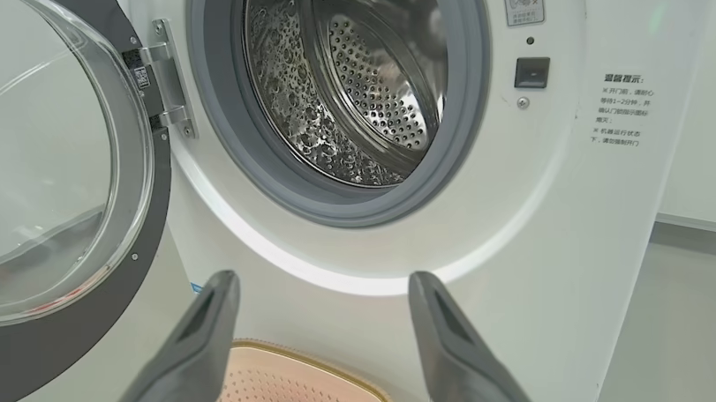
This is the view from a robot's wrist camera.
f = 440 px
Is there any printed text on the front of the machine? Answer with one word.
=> Yes
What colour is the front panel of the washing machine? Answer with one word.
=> White
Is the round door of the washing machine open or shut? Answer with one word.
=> Open
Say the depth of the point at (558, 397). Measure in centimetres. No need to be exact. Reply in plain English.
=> Its depth is about 43 cm.
